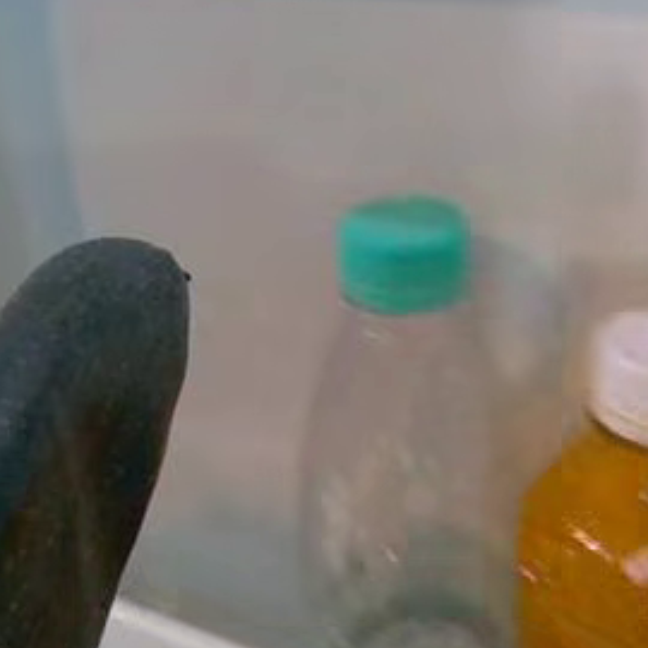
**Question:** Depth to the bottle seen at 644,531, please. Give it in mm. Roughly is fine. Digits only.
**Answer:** 198

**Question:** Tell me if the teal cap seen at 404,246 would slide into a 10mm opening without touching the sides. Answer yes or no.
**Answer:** No.

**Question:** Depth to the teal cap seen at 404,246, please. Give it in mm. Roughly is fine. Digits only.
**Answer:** 212

